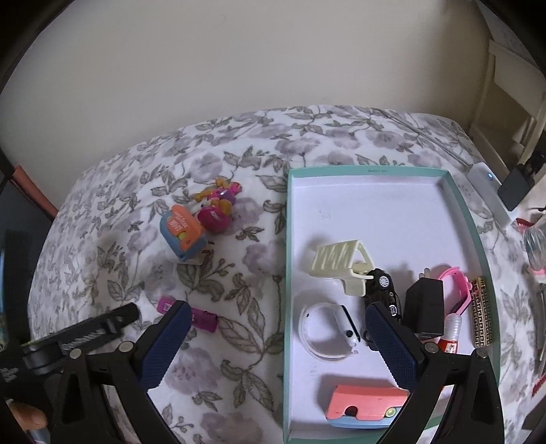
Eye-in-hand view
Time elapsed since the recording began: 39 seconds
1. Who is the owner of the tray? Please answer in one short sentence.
The photo does not show who owns the tray.
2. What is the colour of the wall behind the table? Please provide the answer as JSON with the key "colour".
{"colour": "beige"}
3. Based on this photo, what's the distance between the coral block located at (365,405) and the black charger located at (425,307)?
9.5 cm
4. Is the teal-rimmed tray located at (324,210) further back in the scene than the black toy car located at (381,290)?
Yes
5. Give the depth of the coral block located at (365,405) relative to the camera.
12.2 cm
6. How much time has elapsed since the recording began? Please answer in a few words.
39 seconds
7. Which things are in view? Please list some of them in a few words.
Tray, patterned cloth, tape roll, gripper fingers, small colourful objects
